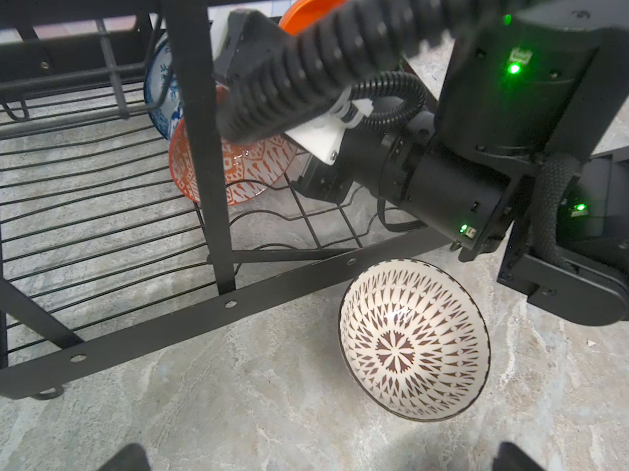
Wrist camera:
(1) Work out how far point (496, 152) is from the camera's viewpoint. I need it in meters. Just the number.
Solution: 0.168
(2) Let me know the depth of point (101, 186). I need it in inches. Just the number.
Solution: 13.6
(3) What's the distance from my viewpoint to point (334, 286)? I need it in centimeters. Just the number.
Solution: 32.9
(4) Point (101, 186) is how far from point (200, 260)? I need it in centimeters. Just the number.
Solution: 12.3
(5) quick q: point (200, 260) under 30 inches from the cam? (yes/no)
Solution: Yes
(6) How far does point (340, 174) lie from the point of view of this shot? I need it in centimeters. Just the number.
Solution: 25.7
